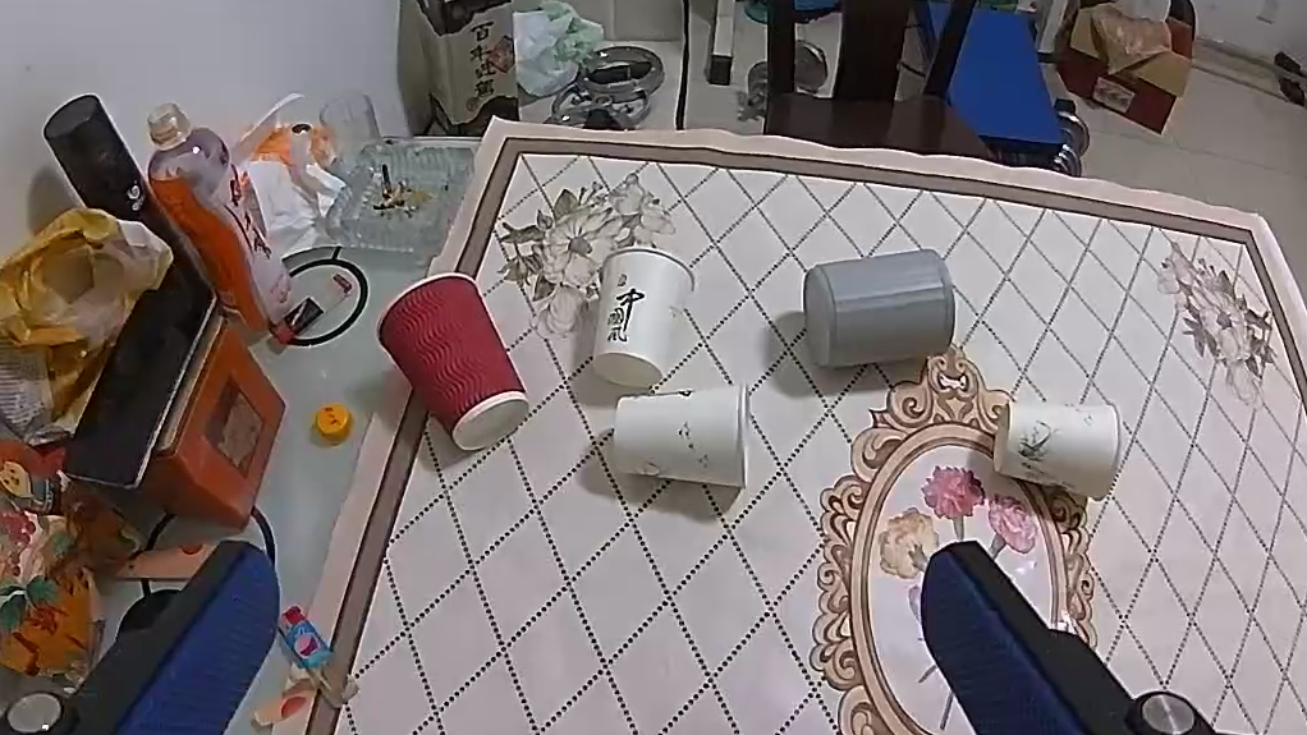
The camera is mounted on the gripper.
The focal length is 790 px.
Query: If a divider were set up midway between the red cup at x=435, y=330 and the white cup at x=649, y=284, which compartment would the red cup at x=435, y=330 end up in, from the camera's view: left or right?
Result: Left.
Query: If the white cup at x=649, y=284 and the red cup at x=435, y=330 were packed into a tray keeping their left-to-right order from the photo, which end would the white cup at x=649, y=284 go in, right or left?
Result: Right.
